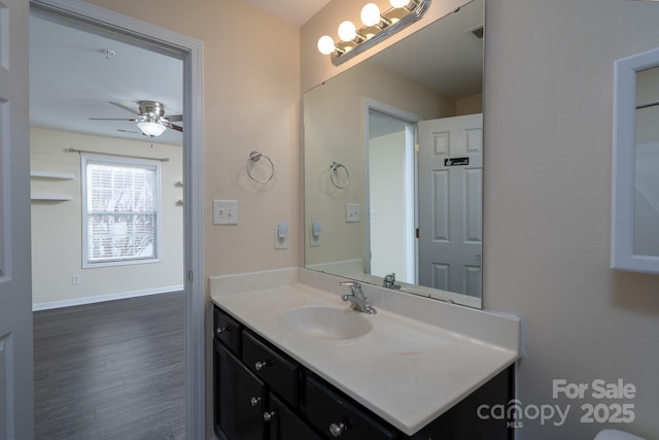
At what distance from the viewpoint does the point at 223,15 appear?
63.1 inches

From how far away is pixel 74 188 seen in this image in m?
4.18

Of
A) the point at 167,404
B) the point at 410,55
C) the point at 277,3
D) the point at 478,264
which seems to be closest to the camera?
the point at 478,264

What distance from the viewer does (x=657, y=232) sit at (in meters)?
0.70

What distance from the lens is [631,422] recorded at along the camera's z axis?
775 mm

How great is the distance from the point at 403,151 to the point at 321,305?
84 cm

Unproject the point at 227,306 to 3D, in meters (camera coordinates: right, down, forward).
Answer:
(-0.49, 0.42, 1.42)

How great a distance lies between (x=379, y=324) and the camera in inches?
47.5

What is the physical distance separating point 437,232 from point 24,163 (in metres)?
1.57

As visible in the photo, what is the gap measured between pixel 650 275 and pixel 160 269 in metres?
5.62

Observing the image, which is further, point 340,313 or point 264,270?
point 264,270

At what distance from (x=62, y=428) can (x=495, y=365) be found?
7.88ft

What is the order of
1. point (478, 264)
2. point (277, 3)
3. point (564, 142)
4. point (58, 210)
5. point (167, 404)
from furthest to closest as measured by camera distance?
point (58, 210) > point (167, 404) > point (277, 3) > point (478, 264) > point (564, 142)

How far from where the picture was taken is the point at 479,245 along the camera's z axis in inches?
41.9

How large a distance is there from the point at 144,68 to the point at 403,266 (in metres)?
2.51

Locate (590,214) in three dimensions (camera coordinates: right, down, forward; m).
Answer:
(0.72, -0.01, 0.82)

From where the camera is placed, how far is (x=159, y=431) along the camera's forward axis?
1753mm

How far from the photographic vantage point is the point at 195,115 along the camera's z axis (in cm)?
151

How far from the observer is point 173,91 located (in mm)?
2805

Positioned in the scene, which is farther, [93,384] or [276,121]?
[93,384]

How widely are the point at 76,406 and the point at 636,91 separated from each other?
3.13 m

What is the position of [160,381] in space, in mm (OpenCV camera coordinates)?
(-1292, 1233, 2254)

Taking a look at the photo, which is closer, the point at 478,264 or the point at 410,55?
the point at 478,264
